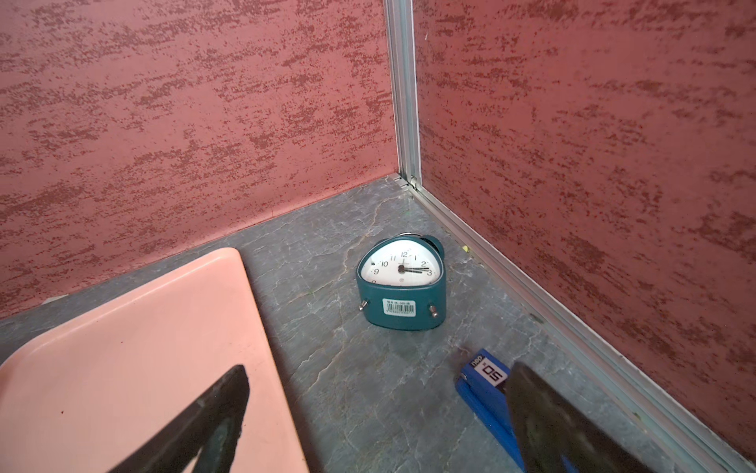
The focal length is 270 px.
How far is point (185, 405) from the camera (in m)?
0.244
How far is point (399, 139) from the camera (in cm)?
50.7
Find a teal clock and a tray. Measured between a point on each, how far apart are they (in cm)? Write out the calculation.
Teal clock: pixel (401, 287), depth: about 23.5 cm
Tray: pixel (143, 348), depth: about 29.8 cm
Gap across the image: about 29.3 cm
Depth gap = 29.8 - 23.5 = 6.3 cm
Straight-line distance = sqrt(gap across the image^2 + depth gap^2) = sqrt(29.3^2 + 6.3^2) = 30.0 cm
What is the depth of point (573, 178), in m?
0.250
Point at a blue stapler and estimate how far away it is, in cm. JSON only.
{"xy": [482, 389], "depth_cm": 19.1}
